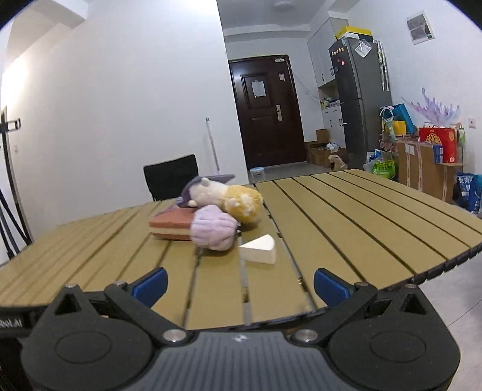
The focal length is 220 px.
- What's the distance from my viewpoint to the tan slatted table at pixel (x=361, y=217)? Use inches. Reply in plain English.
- From the lens, the tan slatted table at pixel (x=361, y=217) is about 12.8 inches away.
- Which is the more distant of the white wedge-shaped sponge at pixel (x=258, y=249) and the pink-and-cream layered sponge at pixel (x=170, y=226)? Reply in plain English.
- Of the white wedge-shaped sponge at pixel (x=258, y=249) and the pink-and-cream layered sponge at pixel (x=170, y=226), the more distant from the viewpoint is the pink-and-cream layered sponge.
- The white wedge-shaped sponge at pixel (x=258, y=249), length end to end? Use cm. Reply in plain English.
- The estimate for the length of the white wedge-shaped sponge at pixel (x=258, y=249) is 4.5 centimetres.
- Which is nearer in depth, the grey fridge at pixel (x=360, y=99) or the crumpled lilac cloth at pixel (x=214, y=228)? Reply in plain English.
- Of the grey fridge at pixel (x=360, y=99) and the crumpled lilac cloth at pixel (x=214, y=228), the camera is closer to the crumpled lilac cloth.
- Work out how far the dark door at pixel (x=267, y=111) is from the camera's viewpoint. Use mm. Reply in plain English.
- Relative to the camera, the dark door at pixel (x=267, y=111) sits at a depth of 3709 millimetres.
